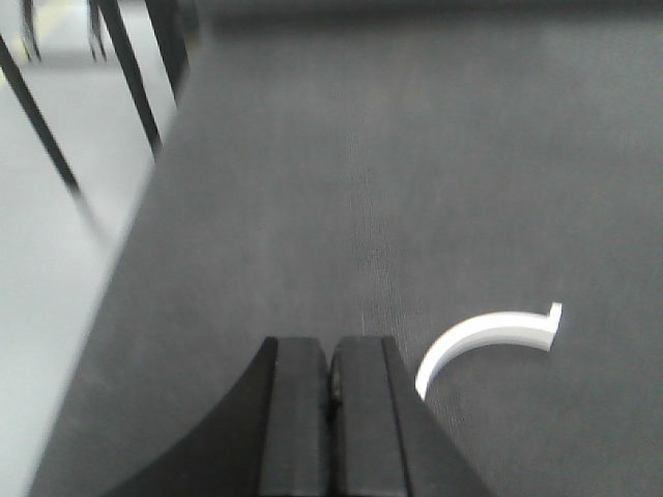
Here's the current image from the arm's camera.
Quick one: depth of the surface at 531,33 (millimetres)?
The depth is 772 mm.
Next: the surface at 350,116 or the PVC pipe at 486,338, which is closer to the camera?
The PVC pipe at 486,338 sits closer.
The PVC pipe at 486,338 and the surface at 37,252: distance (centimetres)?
Around 140.4 cm.
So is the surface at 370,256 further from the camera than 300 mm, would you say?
Yes
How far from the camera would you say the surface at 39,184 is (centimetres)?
166.0 cm or so.
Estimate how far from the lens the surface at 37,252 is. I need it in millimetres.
It's 1460 mm away.
